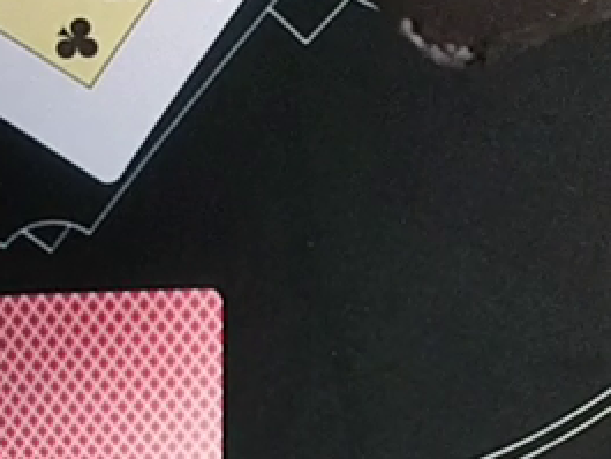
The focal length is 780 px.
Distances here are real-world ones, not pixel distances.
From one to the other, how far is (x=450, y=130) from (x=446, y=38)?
0.121m

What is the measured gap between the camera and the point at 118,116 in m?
0.169

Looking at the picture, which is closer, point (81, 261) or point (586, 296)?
point (81, 261)

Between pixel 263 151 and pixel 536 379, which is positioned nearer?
pixel 263 151

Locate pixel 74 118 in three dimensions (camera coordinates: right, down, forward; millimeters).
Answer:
(-50, -25, 167)

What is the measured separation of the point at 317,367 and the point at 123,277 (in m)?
0.052

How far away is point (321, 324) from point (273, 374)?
17 mm

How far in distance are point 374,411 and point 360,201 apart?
5.3 centimetres

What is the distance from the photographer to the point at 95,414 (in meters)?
0.176

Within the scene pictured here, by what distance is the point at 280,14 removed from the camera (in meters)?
0.174

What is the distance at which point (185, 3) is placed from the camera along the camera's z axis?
16.9 cm

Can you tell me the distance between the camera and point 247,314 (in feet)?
0.596

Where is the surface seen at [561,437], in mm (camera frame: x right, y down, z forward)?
(73, 56, 207)

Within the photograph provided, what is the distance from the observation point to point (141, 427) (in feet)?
0.586

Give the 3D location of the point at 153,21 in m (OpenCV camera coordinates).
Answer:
(-0.033, -0.047, 0.168)

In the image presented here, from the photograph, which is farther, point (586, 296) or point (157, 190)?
point (586, 296)

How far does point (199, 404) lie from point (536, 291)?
91mm

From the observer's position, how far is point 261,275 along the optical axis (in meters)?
0.181

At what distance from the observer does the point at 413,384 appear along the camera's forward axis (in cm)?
19.4

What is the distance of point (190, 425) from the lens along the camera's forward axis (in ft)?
0.595

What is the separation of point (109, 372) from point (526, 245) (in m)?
0.109
